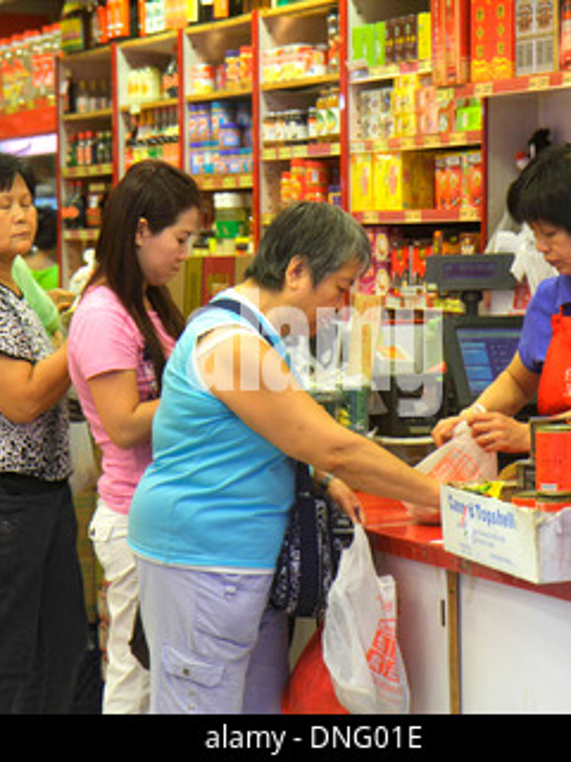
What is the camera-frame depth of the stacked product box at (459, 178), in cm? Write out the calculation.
Opposite edges: (462, 151), (462, 213)
Physical size across the view ~ 25.1 cm
Apparent size = 213 - 151 = 62 px
Focal length ~ 1300 px
Depth = focal length * physical size / apparent size = 1300 * 25.1 / 62 = 526.3 cm
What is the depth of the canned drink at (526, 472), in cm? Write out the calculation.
Opposite edges: (524, 458), (526, 491)
Physical size across the view ~ 6.3 cm
Apparent size = sqrt((526 - 524)**2 + (491 - 458)**2) = 33 px
Depth = focal length * physical size / apparent size = 1300 * 6.3 / 33 = 248.2 cm
